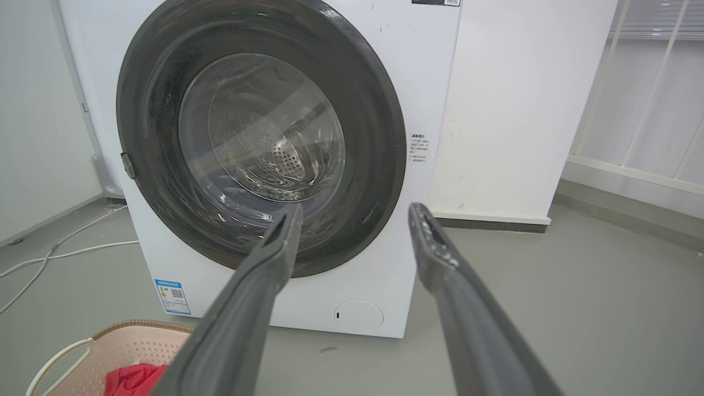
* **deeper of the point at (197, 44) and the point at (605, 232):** The point at (605, 232).
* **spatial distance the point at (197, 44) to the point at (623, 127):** 158 cm.
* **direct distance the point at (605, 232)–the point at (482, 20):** 109 cm.
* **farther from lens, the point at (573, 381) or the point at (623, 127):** The point at (623, 127).
